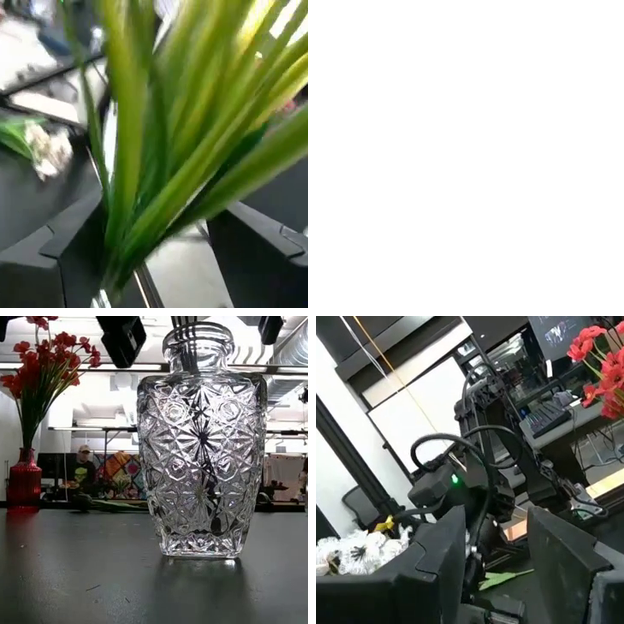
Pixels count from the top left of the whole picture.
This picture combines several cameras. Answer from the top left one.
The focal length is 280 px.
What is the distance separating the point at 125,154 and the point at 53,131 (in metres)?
0.487

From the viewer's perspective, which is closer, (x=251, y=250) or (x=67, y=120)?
(x=251, y=250)

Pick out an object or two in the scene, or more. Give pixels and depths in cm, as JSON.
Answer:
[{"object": "stems", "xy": [140, 162], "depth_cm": 7.9}]

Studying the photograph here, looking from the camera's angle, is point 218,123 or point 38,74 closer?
point 218,123

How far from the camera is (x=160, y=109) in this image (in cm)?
7.7

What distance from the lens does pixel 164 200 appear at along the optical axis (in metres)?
0.078

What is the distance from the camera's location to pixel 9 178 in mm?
376

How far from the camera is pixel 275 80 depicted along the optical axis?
7.3cm

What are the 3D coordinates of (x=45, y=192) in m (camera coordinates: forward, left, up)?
(0.395, 0.159, -0.056)

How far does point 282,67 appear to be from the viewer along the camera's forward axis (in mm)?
73

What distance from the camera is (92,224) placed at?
3.16 inches

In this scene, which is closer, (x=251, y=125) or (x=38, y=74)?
(x=251, y=125)

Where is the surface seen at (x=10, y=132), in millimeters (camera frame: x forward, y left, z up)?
(423, 227, 35)

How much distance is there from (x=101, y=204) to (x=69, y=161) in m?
0.426

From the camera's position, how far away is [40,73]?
0.466 m

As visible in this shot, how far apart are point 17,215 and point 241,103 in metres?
0.334

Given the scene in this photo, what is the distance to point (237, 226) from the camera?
0.081 meters
